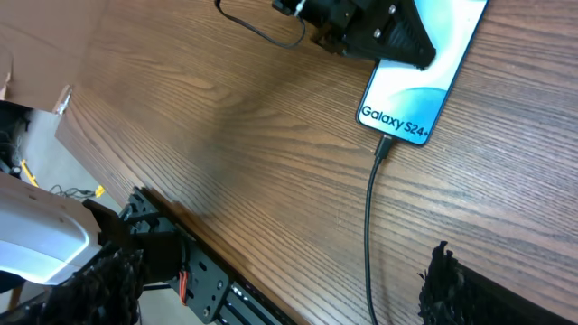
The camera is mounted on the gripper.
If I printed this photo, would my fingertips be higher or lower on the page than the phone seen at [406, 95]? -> lower
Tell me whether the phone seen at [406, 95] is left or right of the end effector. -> right
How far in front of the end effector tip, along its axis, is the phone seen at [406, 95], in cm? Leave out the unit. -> 21.9
